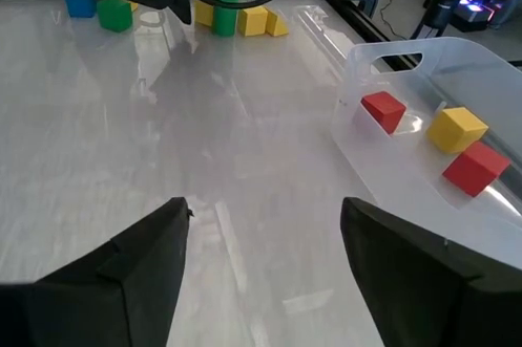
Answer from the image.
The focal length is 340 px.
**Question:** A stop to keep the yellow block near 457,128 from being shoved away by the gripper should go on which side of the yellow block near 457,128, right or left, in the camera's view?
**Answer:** Right

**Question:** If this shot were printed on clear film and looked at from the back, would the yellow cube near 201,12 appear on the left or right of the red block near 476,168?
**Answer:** Right

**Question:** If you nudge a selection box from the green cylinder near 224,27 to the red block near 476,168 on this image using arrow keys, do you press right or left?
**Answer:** Right

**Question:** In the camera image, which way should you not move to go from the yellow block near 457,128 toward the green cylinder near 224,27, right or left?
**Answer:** Right

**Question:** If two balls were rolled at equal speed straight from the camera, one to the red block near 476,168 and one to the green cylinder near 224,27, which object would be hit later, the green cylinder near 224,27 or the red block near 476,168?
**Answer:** The green cylinder

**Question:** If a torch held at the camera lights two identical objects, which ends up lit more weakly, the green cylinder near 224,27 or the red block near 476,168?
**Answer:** The green cylinder

